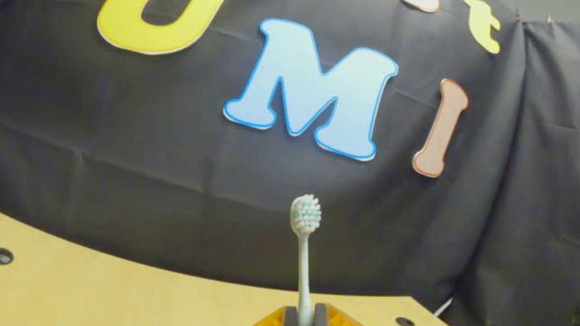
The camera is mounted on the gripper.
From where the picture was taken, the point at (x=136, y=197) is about 65.0 cm away.
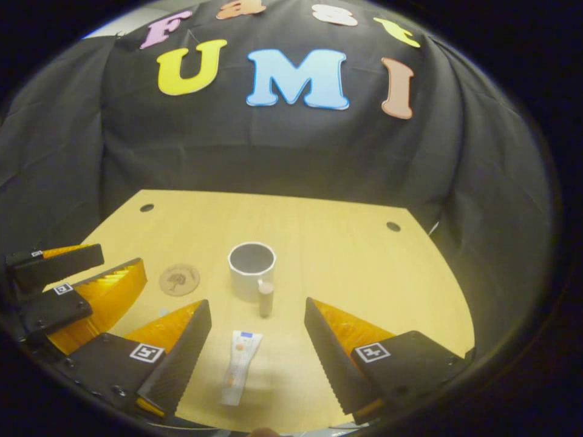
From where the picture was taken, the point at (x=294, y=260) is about 42.2 cm away.
